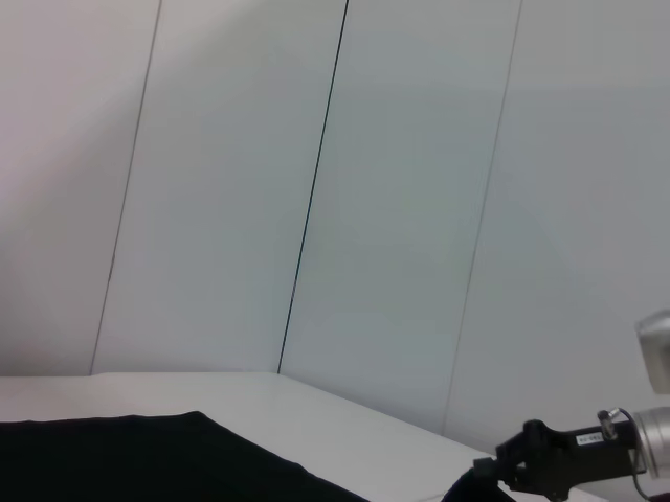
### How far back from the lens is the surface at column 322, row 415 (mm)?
Its depth is about 1022 mm.

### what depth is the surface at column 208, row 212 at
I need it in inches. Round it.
Somewhere near 45 in.

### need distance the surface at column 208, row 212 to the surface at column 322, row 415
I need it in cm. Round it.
Around 41 cm.

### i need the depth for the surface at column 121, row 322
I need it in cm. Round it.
Somewhere near 107 cm.

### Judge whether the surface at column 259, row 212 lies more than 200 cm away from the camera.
no

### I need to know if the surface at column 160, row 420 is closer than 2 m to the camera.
yes

